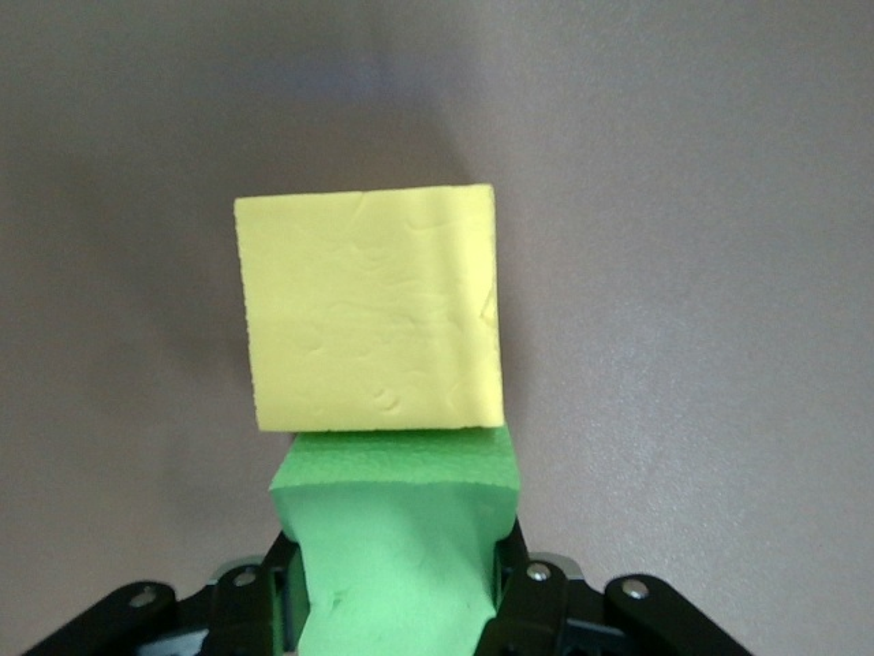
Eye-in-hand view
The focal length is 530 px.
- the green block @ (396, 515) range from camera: 124 millimeters
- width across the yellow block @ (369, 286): 60 millimeters
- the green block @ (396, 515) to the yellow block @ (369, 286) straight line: 55 millimeters
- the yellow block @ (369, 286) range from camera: 126 millimeters
